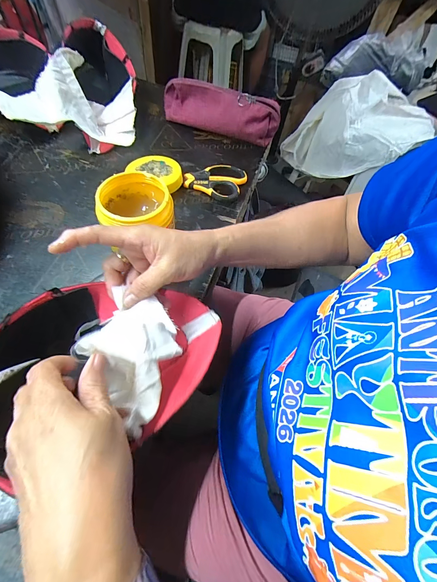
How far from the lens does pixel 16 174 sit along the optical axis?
459 mm

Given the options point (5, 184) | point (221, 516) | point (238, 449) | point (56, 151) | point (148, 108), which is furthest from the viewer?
point (148, 108)

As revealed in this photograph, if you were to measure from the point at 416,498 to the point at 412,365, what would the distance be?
0.066 meters

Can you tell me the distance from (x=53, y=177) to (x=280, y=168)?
134.6 centimetres

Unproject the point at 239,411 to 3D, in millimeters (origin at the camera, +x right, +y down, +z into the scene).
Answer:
(25, 140, 322)

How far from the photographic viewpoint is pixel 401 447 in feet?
0.494

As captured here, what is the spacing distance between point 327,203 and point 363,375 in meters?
0.246

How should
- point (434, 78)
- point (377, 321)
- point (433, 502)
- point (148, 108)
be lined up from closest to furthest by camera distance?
point (433, 502) → point (377, 321) → point (148, 108) → point (434, 78)

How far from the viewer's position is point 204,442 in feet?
1.588

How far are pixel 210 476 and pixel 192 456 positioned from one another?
5.7cm

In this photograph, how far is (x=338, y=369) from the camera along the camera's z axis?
0.664 ft

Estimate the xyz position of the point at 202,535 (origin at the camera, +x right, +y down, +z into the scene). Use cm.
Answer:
(-2.0, 30.5, 34.3)

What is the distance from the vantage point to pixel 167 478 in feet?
1.268

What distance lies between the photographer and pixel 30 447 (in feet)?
0.534

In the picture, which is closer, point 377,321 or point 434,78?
point 377,321

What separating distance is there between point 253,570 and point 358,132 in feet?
3.588

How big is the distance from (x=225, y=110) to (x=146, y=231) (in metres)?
0.380

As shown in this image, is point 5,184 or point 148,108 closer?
point 5,184

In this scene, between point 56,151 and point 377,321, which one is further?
point 56,151

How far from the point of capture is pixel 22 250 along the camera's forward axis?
0.385m

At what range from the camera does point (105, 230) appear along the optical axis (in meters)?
0.260

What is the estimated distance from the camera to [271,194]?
1.087 metres

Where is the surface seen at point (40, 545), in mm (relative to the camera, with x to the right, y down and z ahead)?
(-88, 127, 137)
